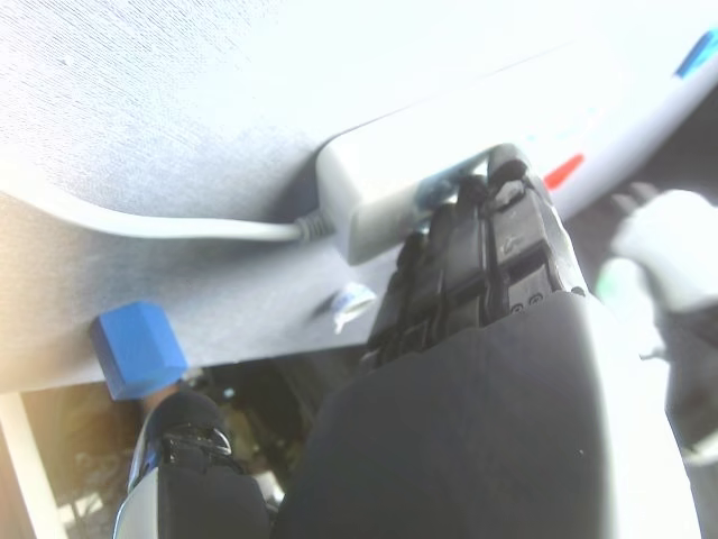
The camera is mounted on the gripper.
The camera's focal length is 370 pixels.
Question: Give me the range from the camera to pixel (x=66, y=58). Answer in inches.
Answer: About 3.2 inches

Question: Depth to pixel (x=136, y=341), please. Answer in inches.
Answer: About 7.1 inches

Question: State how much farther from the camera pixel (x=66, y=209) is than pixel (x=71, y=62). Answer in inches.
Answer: About 1.2 inches

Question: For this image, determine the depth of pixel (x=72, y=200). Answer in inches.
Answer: About 4.5 inches

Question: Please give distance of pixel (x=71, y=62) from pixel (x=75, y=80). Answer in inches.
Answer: About 0.2 inches

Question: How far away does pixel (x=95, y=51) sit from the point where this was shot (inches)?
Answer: About 3.3 inches

